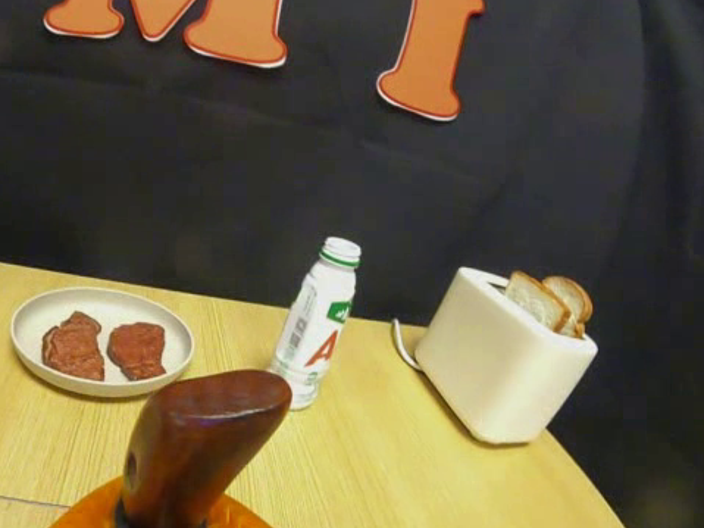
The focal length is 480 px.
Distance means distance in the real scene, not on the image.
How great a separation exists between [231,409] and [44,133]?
66.9 centimetres

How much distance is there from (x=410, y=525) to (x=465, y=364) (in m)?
0.25

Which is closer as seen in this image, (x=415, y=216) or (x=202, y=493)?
(x=202, y=493)

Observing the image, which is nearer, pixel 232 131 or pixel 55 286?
pixel 55 286

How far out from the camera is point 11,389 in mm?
333

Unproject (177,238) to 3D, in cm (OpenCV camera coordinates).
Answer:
(-26.7, -4.5, 68.7)

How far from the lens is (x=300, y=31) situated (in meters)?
0.64

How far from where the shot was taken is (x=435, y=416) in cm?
53.6

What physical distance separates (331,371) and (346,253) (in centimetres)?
20.4

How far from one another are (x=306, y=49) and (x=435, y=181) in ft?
1.10

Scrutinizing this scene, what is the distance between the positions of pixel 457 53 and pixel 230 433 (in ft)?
2.79

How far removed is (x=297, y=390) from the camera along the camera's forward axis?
17.93 inches

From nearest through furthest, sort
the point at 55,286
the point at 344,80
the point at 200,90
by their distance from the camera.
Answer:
the point at 55,286
the point at 200,90
the point at 344,80

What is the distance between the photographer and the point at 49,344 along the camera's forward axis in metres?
0.40

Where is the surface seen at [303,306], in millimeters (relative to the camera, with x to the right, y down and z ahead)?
(-46, 46, 447)

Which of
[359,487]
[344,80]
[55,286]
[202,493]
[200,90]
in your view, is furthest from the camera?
[344,80]

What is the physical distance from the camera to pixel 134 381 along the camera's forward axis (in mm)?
386

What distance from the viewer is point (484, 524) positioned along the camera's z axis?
1.215 feet

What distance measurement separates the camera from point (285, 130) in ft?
2.25

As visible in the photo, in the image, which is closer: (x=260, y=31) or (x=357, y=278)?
(x=260, y=31)

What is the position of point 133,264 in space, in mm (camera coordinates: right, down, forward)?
(-339, -1, 675)

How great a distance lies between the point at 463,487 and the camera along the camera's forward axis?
418 mm

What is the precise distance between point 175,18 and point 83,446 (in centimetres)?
62.7
